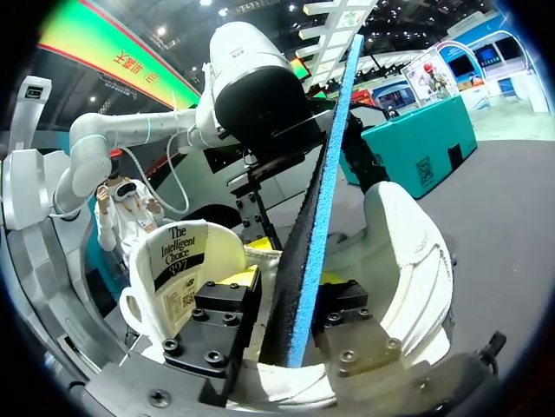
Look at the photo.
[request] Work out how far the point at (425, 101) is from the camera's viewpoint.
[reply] 180.1 in
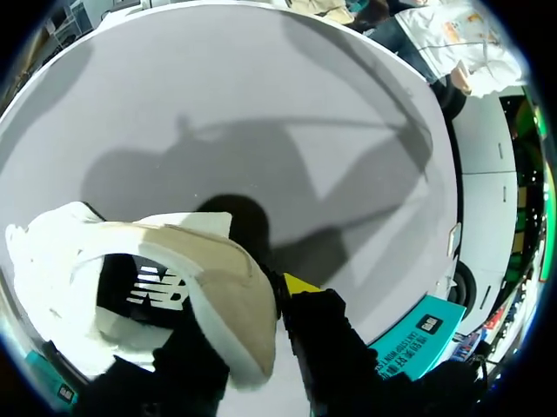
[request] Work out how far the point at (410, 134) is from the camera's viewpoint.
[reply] 10.2 in
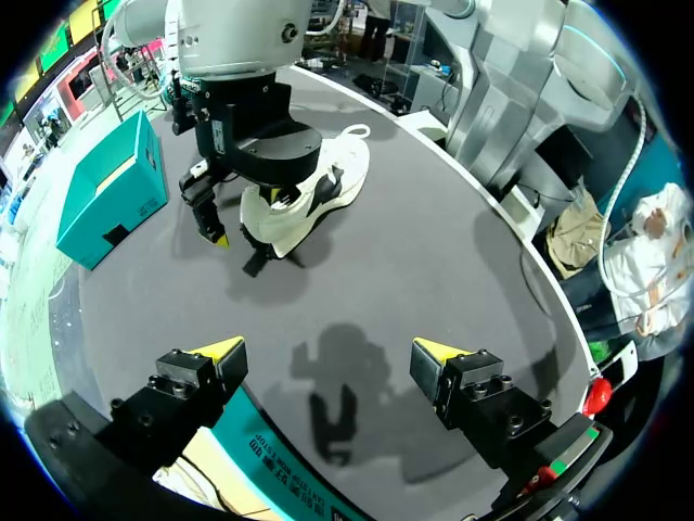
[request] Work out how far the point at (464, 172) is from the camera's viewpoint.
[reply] 19.4 in
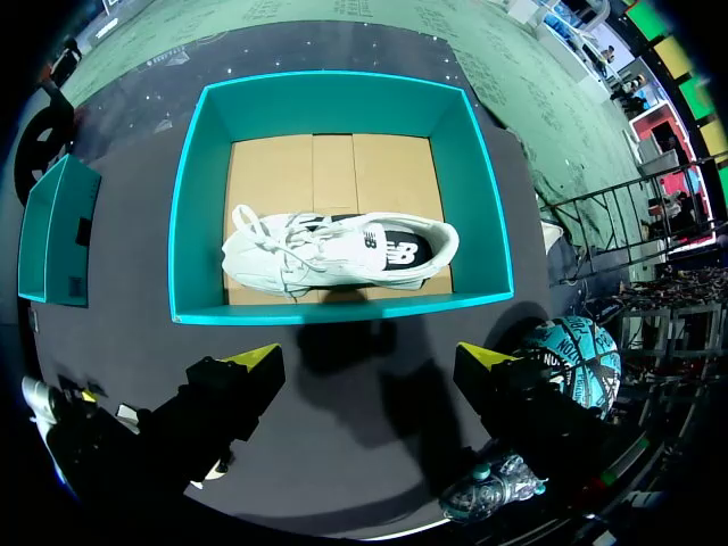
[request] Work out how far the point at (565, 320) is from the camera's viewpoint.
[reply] 10.9 in
